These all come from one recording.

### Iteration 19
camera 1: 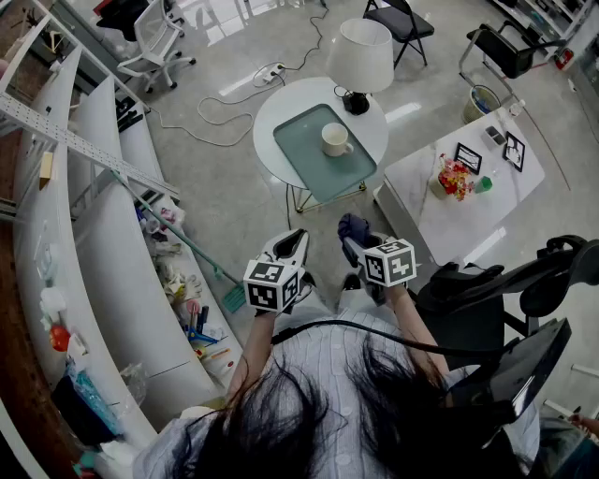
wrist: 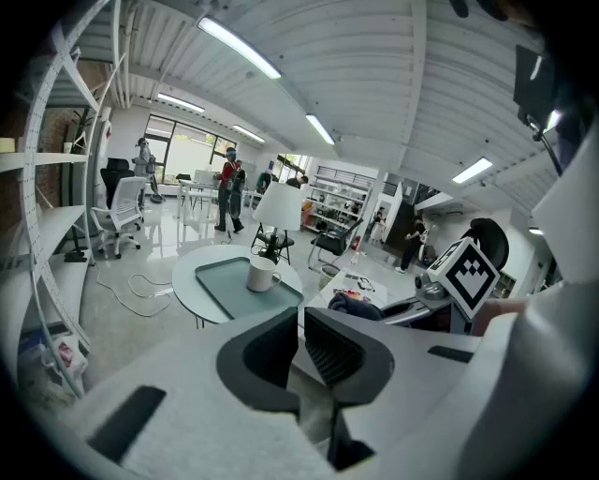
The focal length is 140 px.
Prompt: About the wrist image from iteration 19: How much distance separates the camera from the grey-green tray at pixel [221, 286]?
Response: around 40.3 centimetres


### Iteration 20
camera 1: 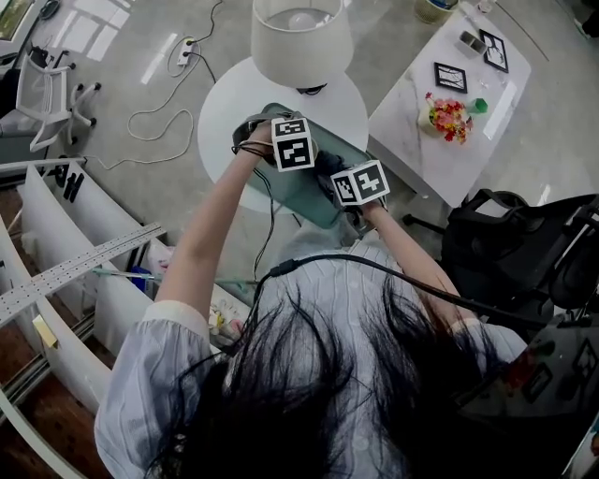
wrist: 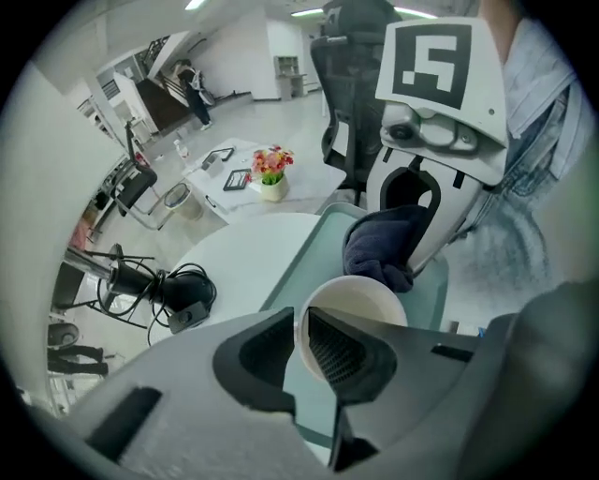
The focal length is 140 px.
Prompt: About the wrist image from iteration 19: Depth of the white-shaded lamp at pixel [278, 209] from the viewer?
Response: around 52.8 centimetres

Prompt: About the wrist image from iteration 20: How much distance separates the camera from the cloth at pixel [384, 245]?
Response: around 10.7 centimetres

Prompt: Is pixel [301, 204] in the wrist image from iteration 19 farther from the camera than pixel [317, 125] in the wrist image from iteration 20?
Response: no

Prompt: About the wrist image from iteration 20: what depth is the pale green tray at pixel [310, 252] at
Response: around 21.7 centimetres

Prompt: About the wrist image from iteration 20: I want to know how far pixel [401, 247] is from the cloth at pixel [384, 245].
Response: around 1.9 centimetres

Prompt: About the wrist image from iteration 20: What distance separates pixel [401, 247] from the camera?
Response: around 10.8 centimetres

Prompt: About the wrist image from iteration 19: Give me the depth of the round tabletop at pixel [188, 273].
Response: around 39.7 centimetres

